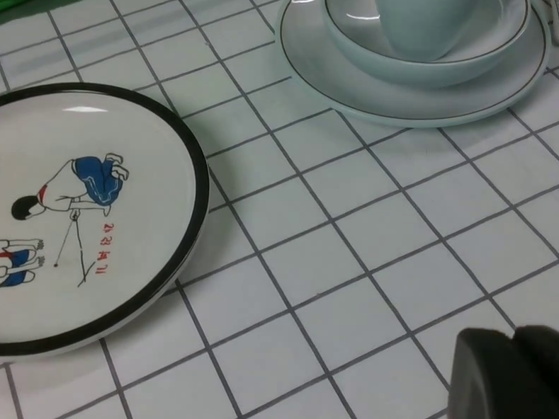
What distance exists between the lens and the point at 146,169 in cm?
38.8

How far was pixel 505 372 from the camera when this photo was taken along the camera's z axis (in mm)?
101

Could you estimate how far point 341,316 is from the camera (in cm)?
33.6

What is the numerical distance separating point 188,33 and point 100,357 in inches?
10.09

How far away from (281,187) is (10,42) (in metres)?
0.245

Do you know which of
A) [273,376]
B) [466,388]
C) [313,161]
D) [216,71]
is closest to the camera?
[466,388]

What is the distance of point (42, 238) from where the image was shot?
1.189ft

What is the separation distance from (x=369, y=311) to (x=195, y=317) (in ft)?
0.302

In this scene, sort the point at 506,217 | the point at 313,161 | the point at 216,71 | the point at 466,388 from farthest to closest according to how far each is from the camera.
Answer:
the point at 216,71 > the point at 313,161 > the point at 506,217 > the point at 466,388

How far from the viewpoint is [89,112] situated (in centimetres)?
41.1

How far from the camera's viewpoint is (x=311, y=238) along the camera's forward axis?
0.365 m

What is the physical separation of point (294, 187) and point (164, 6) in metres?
0.204

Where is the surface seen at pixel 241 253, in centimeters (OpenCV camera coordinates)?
(-2.1, 2.5, 36.0)

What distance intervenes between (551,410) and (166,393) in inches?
9.71

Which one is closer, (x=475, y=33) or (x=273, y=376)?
(x=273, y=376)

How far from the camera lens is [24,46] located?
1.540 ft

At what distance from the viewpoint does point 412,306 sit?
33.9 cm

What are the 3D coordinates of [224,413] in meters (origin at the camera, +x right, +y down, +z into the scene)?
(-0.026, 0.098, 0.306)

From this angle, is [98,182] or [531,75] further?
[531,75]

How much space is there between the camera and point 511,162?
1.298ft

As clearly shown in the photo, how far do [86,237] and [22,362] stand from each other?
0.076 metres

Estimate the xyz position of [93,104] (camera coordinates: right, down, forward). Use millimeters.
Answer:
(-120, -68, 410)

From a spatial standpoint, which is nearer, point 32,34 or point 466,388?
point 466,388
